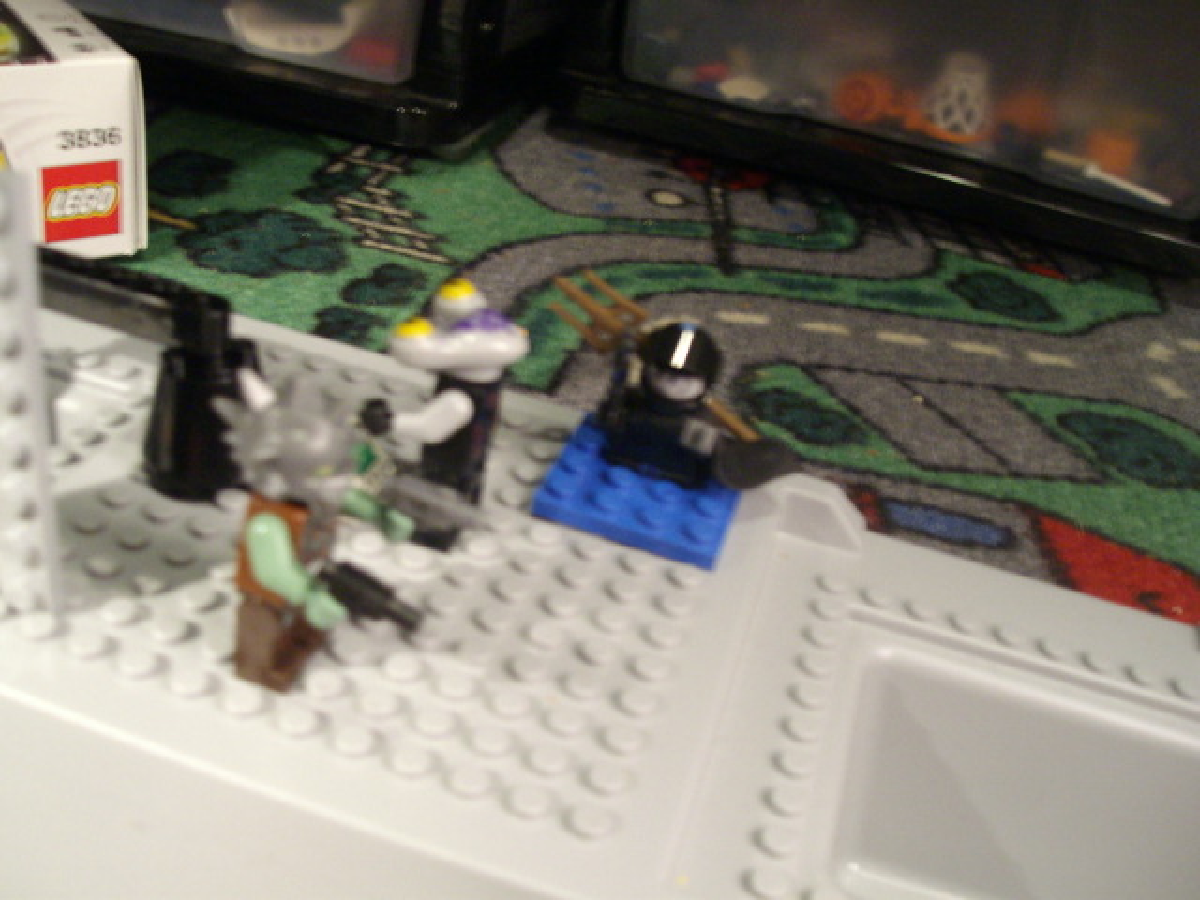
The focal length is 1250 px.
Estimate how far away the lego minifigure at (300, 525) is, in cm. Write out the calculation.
Edges: (250, 366), (276, 691)
Physical size ≈ 4.2 cm
Size in pixels = √((276 − 250)² + (691 − 366)²) = 326 px
Distance = focal length × physical size / size in pixels = 1250 × 4.2 / 326 = 16.1 cm
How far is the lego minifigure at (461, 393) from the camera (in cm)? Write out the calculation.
Edges: (484, 297), (418, 469)
Physical size ≈ 2.9 cm
Size in pixels = √((484 − 418)² + (469 − 297)²) = 184 px
Distance = focal length × physical size / size in pixels = 1250 × 2.9 / 184 = 19.7 cm
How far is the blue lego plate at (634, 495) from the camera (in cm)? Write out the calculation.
Edges: (554, 460), (722, 545)
Physical size ≈ 3.3 cm
Size in pixels = √((722 − 554)² + (545 − 460)²) = 188 px
Distance = focal length × physical size / size in pixels = 1250 × 3.3 / 188 = 21.9 cm
